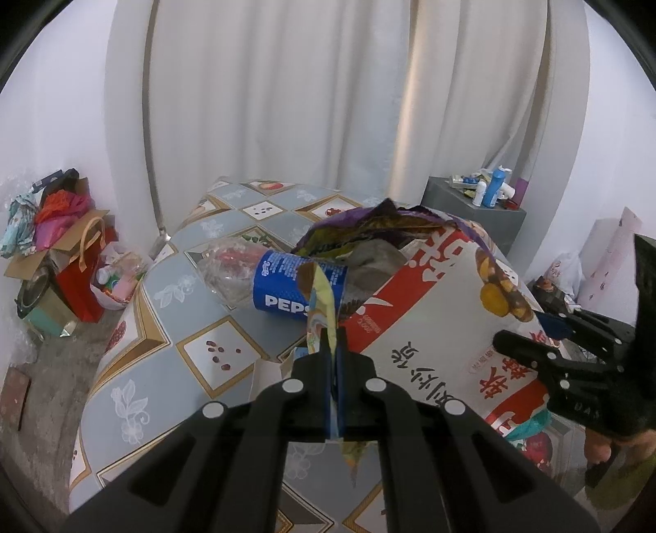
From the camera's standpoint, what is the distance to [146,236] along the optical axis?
104.0 cm

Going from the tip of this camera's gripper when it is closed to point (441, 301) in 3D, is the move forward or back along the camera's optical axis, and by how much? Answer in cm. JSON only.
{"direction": "forward", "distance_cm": 4.1}

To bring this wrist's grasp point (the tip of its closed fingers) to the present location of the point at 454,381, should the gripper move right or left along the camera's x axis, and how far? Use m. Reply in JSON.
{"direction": "right", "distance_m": 0.090}

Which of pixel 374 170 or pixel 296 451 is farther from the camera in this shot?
pixel 374 170

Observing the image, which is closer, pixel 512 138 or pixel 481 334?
pixel 481 334

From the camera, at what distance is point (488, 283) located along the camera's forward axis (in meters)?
0.170

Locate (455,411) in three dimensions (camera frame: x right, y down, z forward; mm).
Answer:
(41, 43, 64)

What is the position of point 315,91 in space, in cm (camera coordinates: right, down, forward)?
(-5.3, -77.6, 84.3)

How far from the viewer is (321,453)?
15.8 cm

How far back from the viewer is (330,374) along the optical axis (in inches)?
3.54

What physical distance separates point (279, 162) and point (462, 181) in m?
0.831

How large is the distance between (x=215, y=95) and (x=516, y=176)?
1670 mm

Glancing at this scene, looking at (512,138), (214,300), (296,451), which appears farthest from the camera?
(512,138)

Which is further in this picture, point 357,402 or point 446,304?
point 446,304

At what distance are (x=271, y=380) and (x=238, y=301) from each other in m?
0.104

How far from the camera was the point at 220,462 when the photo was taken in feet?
0.166

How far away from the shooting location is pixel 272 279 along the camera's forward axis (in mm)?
221

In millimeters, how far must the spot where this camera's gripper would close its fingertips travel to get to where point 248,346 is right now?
126

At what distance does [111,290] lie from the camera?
0.709m

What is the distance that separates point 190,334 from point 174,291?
71mm

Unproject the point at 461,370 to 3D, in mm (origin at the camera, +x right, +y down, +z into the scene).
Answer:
(96, 68, 154)

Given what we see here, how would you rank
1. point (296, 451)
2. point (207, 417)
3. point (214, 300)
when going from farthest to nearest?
point (214, 300), point (296, 451), point (207, 417)

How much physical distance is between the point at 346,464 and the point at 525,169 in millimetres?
1666

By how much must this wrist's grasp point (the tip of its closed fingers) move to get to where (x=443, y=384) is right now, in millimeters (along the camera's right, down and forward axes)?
(81, 41, 21)

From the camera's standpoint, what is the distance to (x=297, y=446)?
0.529 ft

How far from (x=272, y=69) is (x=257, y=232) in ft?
2.830

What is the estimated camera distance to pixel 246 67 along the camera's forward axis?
72.2 cm
